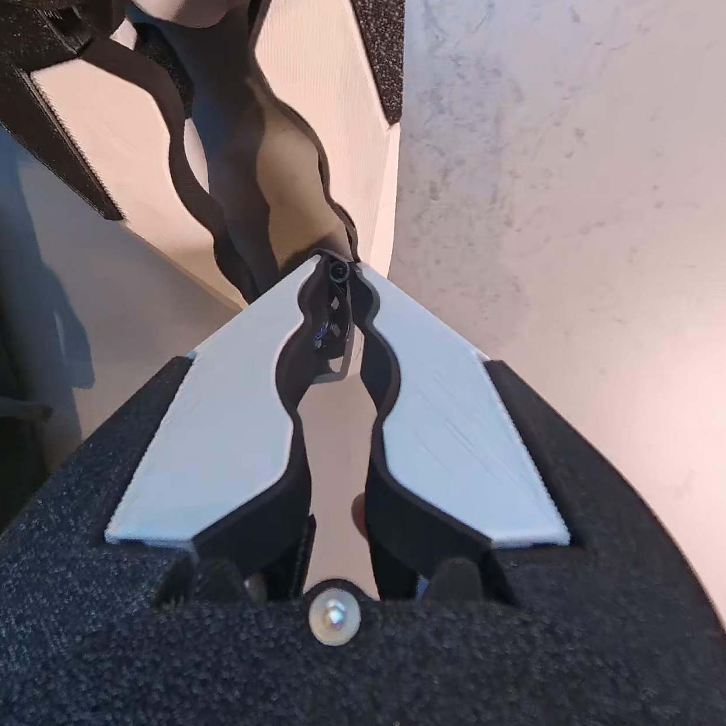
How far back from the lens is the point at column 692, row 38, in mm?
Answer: 163 millimetres
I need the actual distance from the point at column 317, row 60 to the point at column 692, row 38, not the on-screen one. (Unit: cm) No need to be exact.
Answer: 15 centimetres
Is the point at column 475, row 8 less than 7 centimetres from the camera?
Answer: No
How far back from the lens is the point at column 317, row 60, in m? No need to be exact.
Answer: 0.10 metres
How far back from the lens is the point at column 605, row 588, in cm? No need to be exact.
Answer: 6 centimetres
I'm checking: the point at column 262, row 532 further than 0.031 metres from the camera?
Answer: Yes
